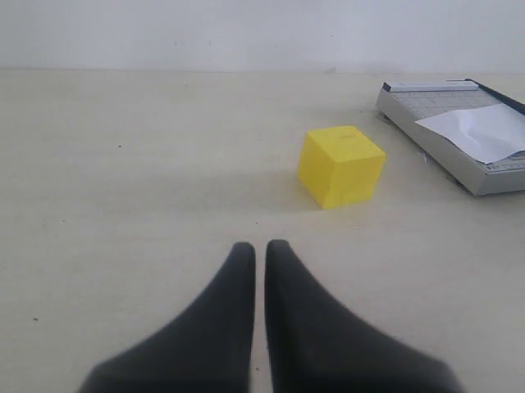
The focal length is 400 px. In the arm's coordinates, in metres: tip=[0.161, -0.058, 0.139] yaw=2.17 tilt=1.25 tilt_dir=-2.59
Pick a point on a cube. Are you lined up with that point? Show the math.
Cube: at (340, 166)
Spot straight below the gripper: below the picture
Gap right in the picture: about 0.089 m
Gap up in the picture: about 0.225 m
Picture right, in the arm's axes = (cos(yaw), sin(yaw)) = (cos(2.17), sin(2.17)) = (-0.564, 0.826)
Picture up, in the arm's axes = (-sin(yaw), cos(yaw)) = (-0.826, -0.564)
Move = gap right * picture right + gap up * picture up = 0.089 * (-0.564, 0.826) + 0.225 * (-0.826, -0.564) = (-0.236, -0.053) m
New position = tip + move = (0.161, -0.058) + (-0.236, -0.053) = (-0.075, -0.111) m
Length of the move = sqrt((-0.236)^2 + (-0.053)^2) = 0.242 m
Lined up (within 0.02 m)? 0.242 >= 0.02, so no
